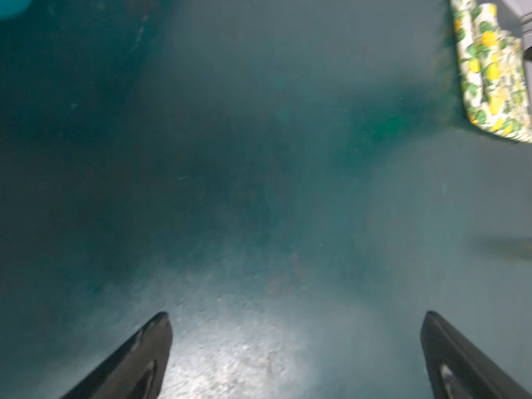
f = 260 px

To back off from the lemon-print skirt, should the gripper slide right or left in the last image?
left
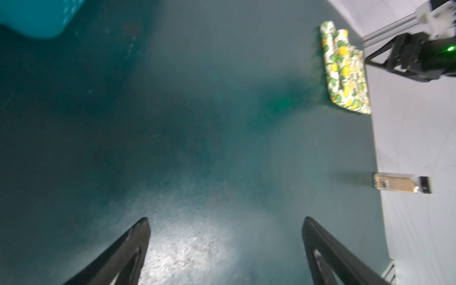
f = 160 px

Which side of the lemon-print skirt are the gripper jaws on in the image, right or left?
left
